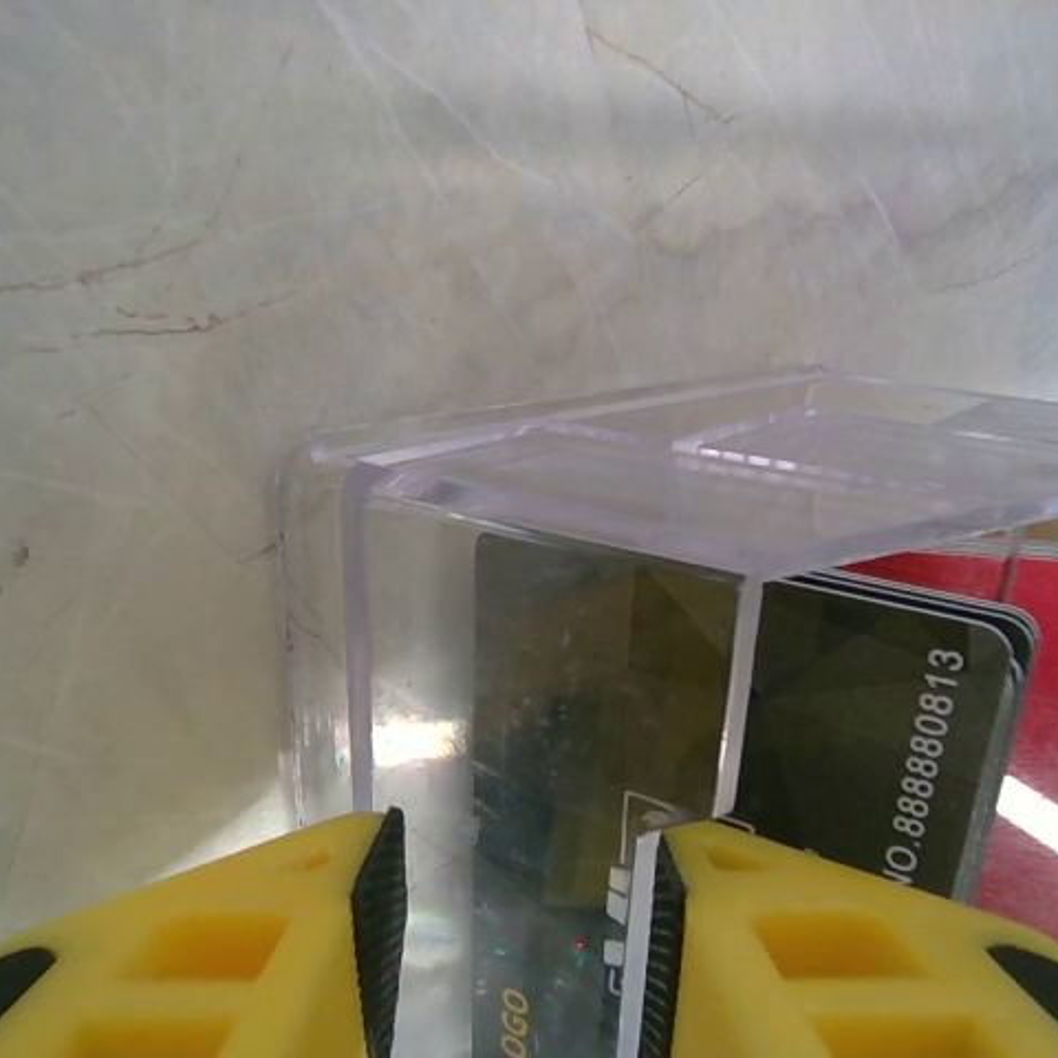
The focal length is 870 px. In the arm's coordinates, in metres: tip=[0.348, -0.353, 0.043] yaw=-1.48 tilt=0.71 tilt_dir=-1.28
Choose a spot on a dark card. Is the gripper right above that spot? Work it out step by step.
Dark card: pixel (556, 728)
Where the gripper would land: (401, 769)
Offset right in the picture ≈ 0.012 m
Offset up in the picture ≈ 0.009 m
Picture right, in the arm's axes = (cos(yaw), sin(yaw)) = (cos(-1.48), sin(-1.48)) = (0.091, -0.996)
Picture up, in the arm's axes = (-sin(yaw), cos(yaw)) = (0.996, 0.091)
Move = offset right × picture right + offset up × picture up = 0.012 × (0.091, -0.996) + 0.009 × (0.996, 0.091) = (0.010, -0.011) m
New position = tip + move = (0.348, -0.353) + (0.010, -0.011) = (0.358, -0.364) m
Distance to move = √(0.010² + (-0.011)²) = 0.015 m
Lined up (within 0.02 m)? 0.015 < 0.02, so yes
